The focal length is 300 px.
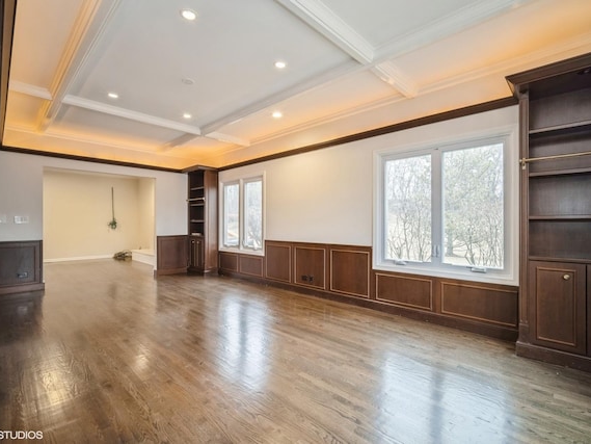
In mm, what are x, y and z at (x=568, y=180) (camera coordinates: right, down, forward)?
(2642, -403, 2964)

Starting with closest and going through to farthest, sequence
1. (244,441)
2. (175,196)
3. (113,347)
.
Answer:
(244,441)
(113,347)
(175,196)

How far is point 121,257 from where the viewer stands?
1026 cm

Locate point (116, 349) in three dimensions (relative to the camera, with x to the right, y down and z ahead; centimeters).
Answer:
(-180, 129, 300)

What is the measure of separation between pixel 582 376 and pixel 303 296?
3.58 meters

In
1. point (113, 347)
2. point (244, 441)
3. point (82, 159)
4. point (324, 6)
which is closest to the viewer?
point (244, 441)

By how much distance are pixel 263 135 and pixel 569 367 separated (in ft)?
18.6

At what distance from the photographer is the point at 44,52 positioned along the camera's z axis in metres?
3.09

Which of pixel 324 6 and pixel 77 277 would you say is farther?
pixel 77 277

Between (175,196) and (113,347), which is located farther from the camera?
(175,196)

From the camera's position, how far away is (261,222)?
21.3ft

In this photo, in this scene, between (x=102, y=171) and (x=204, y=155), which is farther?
(x=204, y=155)

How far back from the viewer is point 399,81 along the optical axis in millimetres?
3630

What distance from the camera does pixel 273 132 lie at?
19.8 feet

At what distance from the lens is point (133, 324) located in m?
3.74

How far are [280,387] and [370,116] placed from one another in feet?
12.7

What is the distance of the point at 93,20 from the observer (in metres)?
2.48

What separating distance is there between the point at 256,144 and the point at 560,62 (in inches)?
200

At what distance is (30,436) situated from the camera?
177 centimetres

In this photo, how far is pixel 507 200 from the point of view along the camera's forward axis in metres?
3.37

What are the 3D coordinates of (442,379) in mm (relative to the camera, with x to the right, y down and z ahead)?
(1228, 1307, 2533)

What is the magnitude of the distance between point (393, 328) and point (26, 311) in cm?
510

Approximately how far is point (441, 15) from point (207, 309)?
4.40 meters
